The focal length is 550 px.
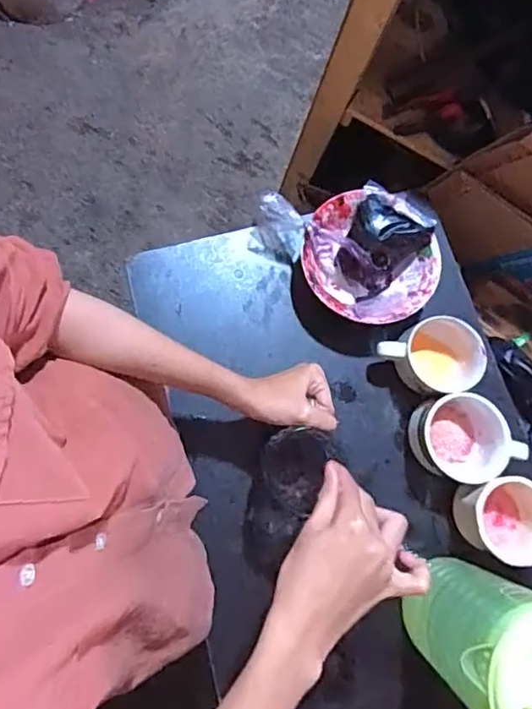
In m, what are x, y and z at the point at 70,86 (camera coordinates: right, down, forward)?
(-0.519, -0.710, 1.305)

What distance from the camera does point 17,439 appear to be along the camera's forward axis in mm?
281

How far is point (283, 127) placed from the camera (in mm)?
1388

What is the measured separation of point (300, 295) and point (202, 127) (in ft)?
3.050

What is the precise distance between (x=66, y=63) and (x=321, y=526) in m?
1.378

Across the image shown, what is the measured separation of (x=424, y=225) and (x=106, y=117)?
3.392 feet

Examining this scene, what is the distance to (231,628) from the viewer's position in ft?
1.979

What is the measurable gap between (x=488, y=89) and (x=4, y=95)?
1.187 metres

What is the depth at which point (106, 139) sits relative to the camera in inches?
52.02

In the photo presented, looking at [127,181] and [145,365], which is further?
[127,181]

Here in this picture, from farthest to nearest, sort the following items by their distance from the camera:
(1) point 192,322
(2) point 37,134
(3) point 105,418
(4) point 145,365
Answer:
(2) point 37,134 → (1) point 192,322 → (4) point 145,365 → (3) point 105,418

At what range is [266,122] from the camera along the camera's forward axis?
1391mm

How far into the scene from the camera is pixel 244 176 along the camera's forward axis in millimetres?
1372

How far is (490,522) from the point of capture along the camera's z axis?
2.092 ft

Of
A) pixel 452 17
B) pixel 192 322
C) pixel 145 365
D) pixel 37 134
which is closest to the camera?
pixel 145 365

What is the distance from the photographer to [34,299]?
378mm

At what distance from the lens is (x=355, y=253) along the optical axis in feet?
1.980

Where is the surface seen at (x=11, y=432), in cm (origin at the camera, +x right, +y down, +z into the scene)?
(-13.0, 3.7, 27.7)

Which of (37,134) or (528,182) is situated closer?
(528,182)

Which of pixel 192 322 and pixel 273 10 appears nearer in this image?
pixel 192 322

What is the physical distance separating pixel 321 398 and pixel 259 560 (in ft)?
0.640

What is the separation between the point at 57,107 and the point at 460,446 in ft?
4.093

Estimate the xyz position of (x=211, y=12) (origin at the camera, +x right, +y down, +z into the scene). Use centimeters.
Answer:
(-15.8, -99.3, 142.3)
